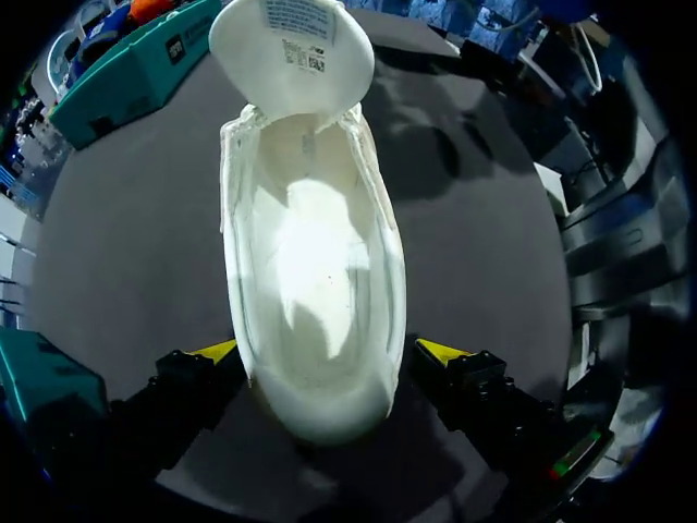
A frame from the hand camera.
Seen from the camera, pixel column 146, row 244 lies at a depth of 17.4 centimetres.
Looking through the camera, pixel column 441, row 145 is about 23.3 centimetres away.
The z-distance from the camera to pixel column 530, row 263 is 20.3 centimetres.
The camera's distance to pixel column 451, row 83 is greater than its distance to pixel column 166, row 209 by 10.2 centimetres.
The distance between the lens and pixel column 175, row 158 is 20.1 centimetres.
